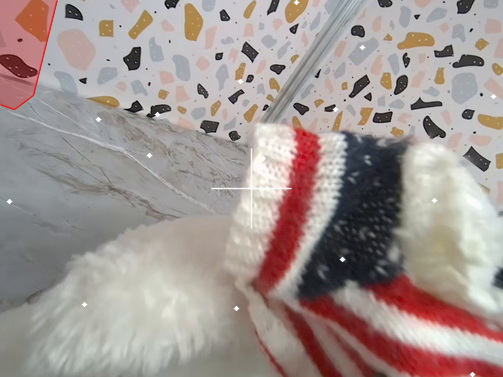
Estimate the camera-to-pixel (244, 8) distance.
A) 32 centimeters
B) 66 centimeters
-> B)
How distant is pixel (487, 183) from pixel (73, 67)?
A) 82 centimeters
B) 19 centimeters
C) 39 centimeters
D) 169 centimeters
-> A)
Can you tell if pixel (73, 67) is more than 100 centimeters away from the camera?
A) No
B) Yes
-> A)
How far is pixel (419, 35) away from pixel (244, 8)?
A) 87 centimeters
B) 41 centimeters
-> B)
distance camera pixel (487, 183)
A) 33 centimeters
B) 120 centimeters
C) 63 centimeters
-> C)
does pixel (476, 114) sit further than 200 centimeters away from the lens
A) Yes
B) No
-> B)
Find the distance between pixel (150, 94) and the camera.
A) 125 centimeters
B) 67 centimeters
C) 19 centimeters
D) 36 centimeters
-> B)
